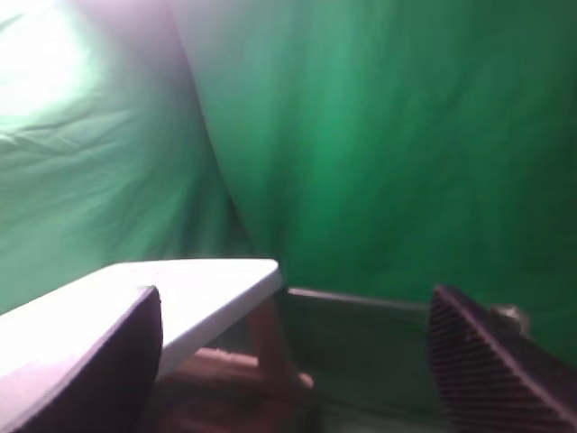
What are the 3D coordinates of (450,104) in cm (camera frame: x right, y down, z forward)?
(13.4, -8.1, 36.8)

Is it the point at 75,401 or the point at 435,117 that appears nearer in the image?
the point at 75,401

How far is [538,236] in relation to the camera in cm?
39.3

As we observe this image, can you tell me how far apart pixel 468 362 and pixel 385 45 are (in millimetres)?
326

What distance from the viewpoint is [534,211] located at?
15.22 inches

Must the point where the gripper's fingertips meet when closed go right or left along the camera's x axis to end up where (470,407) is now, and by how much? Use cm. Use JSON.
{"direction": "right", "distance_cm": 3.1}

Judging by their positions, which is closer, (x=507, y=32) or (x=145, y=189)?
(x=507, y=32)

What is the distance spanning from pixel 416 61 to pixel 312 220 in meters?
0.203

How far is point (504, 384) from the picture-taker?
0.076 metres

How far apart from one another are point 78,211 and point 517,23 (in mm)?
403

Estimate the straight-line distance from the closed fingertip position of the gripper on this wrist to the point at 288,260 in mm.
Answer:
403

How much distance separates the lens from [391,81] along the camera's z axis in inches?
14.94

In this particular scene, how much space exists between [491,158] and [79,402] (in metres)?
0.380

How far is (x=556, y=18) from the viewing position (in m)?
0.310

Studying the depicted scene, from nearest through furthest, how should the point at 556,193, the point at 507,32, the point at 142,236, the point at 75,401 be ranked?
the point at 75,401
the point at 507,32
the point at 556,193
the point at 142,236

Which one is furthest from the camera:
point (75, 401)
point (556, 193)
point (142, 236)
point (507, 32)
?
point (142, 236)

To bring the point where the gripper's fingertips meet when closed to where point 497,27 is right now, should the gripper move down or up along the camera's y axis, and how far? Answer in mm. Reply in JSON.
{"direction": "up", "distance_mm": 159}

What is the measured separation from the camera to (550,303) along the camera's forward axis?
1.328 feet

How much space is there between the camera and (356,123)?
415mm

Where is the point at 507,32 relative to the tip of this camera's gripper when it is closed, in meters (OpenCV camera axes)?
(0.157, -0.155, 0.205)

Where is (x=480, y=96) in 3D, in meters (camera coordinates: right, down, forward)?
(0.153, -0.083, 0.355)

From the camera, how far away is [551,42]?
1.037ft

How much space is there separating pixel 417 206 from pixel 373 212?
1.80 inches

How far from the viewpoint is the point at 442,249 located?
17.34 inches

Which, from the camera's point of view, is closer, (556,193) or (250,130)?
(556,193)

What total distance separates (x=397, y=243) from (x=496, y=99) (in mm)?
173

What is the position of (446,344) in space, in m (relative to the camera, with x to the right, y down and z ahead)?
(0.032, 0.029, 0.091)
